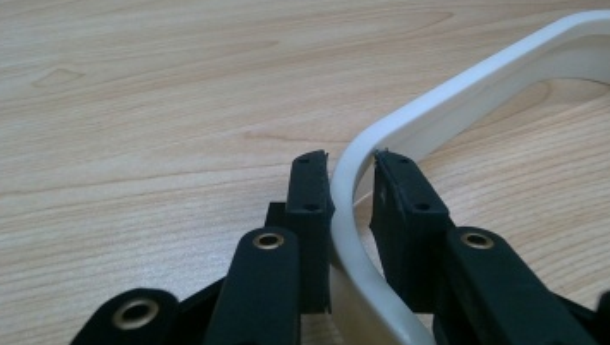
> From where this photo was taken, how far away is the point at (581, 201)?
0.133 meters
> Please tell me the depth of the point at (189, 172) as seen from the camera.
0.141 meters
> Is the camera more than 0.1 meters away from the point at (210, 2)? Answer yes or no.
Yes
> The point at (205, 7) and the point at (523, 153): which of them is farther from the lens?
The point at (205, 7)
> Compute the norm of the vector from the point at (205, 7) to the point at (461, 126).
0.149 meters
